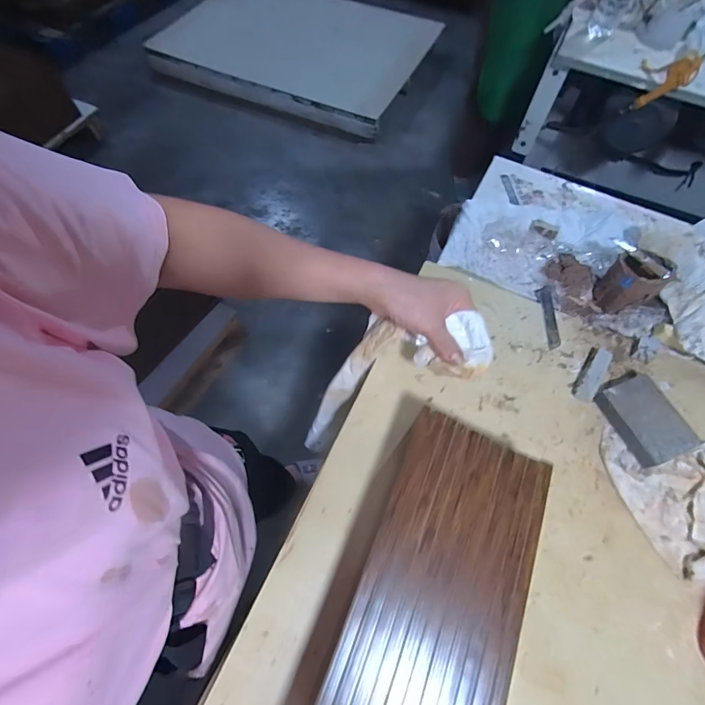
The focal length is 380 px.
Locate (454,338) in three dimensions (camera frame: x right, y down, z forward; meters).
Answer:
(0.107, -0.015, 0.395)

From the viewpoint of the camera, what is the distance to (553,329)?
0.532m

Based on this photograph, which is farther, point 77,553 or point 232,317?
point 232,317

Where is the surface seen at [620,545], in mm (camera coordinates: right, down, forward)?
(293, 211, 413)

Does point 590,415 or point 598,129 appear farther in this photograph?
point 598,129

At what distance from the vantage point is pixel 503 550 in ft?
1.099

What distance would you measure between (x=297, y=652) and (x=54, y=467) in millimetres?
312

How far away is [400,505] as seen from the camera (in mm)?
358

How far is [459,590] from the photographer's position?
32.0cm

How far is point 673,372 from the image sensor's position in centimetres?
50.1

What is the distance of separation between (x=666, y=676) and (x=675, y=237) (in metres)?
0.545

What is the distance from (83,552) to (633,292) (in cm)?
62.7

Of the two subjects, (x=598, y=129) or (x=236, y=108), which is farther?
(x=236, y=108)

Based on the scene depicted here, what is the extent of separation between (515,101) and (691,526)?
4.704ft

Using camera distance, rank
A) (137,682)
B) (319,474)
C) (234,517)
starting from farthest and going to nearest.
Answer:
(319,474) > (234,517) > (137,682)

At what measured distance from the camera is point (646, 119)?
0.895 m

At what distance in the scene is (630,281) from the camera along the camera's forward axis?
0.504m

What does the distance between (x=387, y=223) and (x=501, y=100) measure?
71.0 cm

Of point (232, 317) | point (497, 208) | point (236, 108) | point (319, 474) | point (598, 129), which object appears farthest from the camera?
point (236, 108)

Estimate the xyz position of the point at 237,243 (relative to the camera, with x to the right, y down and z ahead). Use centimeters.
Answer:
(-10.7, -10.1, 35.0)

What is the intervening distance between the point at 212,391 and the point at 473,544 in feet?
3.873

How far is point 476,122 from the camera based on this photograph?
1.537m

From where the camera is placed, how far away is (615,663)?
0.372 meters
